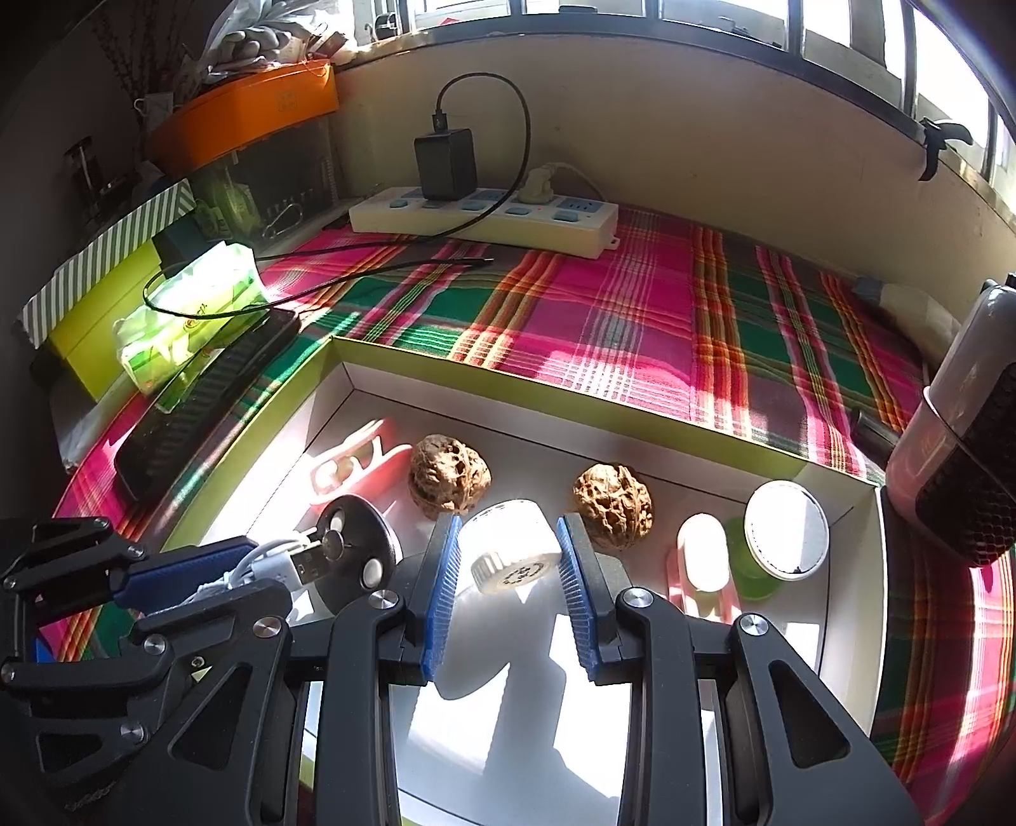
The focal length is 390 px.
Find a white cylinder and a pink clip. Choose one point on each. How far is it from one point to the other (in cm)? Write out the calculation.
White cylinder: pixel (513, 546), depth ≈ 10.2 cm
Pink clip: pixel (336, 471), depth ≈ 14.1 cm
Offset in the image plane ≈ 6.9 cm
Depth offset = 14.1 - 10.2 = 3.9 cm
Distance = √(offset in the image plane² + depth offset²) = √(6.9² + 3.9²) = 7.9 cm
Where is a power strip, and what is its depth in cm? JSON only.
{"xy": [580, 227], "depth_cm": 25.8}
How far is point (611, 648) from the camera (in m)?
0.068
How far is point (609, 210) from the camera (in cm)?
28.0
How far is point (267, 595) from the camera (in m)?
0.093
